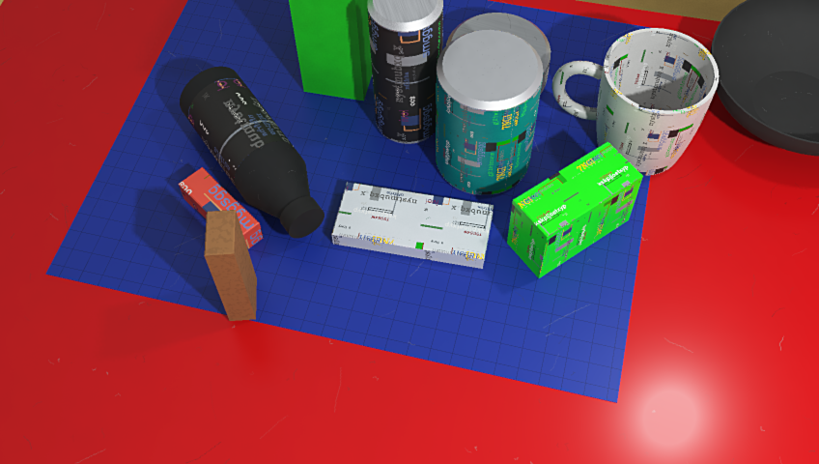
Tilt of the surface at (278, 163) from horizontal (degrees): 26
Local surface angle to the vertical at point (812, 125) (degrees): 90
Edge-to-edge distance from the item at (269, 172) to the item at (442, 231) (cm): 0.9
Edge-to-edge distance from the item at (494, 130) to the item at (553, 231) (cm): 3.5
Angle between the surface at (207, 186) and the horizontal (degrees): 0
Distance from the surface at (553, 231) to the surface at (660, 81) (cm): 18.4
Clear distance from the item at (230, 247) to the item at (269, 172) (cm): 3.3
